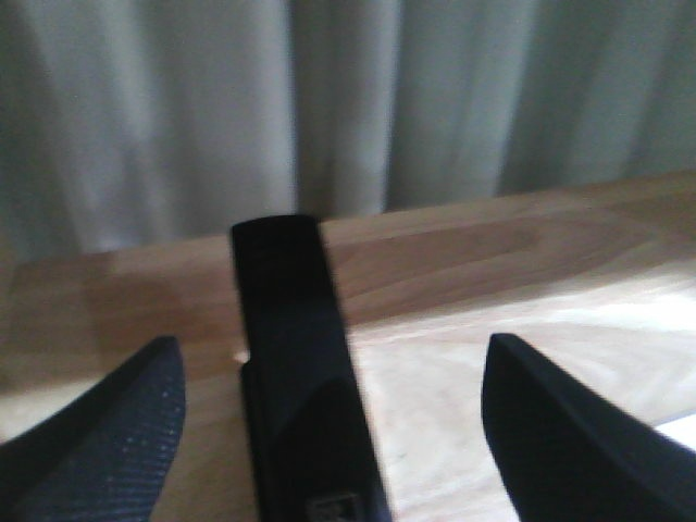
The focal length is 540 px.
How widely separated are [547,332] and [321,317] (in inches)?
5.69

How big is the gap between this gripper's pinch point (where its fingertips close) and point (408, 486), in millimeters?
123

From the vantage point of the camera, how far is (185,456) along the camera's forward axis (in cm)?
22.4

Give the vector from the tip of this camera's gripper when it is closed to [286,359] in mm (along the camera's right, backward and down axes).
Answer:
(-17, -66, 12)

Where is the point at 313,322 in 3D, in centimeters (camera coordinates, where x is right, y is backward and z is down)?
(-0.7, -19.5, 3.1)

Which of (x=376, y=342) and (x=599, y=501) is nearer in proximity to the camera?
(x=599, y=501)

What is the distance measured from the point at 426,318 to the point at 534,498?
0.586 ft

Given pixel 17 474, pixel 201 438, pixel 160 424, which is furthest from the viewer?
pixel 201 438

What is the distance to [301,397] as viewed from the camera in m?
0.179

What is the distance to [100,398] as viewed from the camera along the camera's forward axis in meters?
0.092

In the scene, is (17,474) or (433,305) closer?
(17,474)

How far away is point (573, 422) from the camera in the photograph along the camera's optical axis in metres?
0.089

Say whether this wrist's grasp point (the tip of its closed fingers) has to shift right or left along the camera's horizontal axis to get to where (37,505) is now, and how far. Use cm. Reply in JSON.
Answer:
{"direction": "left", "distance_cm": 3.7}

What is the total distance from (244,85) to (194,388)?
229 mm

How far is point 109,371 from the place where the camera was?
0.470 meters

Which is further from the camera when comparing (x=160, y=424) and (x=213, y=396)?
(x=213, y=396)

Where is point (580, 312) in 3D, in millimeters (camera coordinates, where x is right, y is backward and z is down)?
(134, -291, 41)

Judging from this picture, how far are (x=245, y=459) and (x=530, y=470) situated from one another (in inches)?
5.75

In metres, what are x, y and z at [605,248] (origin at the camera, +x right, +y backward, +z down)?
(0.173, -0.341, 0.007)

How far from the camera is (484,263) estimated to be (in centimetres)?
32.4

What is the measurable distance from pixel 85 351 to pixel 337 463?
15.4 centimetres

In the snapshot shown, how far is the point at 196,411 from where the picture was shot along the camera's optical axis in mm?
239

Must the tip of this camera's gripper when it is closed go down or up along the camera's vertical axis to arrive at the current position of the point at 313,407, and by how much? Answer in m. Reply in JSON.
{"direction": "down", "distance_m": 0.026}

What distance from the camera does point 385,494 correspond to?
0.170 meters

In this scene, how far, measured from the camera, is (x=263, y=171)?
1.373ft

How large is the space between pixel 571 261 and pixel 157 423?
0.941 feet

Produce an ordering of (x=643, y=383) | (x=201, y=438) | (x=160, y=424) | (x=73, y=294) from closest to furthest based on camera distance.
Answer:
(x=160, y=424) → (x=201, y=438) → (x=643, y=383) → (x=73, y=294)
